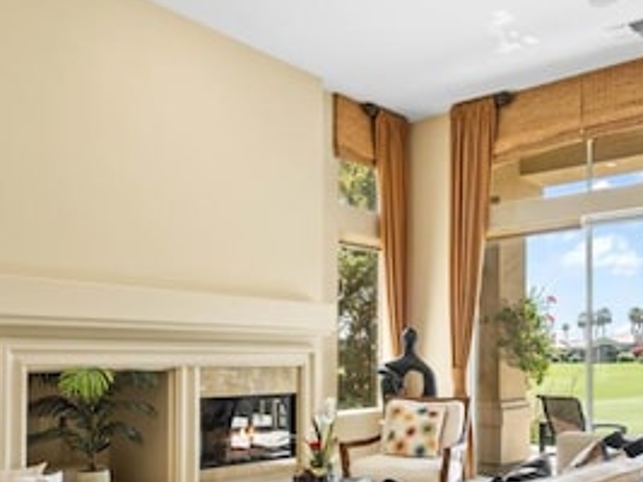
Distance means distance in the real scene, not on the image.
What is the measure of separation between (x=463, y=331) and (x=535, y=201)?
4.37 feet

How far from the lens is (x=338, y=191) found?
22.0 feet

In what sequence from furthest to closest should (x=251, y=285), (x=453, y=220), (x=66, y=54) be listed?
(x=453, y=220)
(x=251, y=285)
(x=66, y=54)

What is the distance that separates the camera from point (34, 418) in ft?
15.1

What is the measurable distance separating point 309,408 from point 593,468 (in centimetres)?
357

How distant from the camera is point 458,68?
5.95m

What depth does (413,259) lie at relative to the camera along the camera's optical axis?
23.2 ft

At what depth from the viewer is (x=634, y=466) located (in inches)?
96.2

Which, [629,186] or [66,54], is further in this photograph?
[629,186]

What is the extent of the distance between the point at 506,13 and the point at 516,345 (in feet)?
9.85

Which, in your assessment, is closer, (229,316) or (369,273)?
(229,316)

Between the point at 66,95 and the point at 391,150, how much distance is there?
327cm

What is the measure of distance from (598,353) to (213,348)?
318cm

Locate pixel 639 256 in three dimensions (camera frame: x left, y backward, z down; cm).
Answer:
(-259, -572, 13)

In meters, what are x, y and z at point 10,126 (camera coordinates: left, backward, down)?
(1.71, -4.33, -0.62)

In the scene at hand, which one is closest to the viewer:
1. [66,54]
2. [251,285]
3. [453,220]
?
[66,54]

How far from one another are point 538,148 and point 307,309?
2.48 m

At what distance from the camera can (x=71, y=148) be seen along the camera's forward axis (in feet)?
15.0

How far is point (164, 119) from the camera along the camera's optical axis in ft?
16.7

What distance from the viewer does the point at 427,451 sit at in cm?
525

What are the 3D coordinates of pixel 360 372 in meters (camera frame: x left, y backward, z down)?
(-0.38, -6.83, 1.26)

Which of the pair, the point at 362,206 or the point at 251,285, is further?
the point at 362,206

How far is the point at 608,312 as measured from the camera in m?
5.86
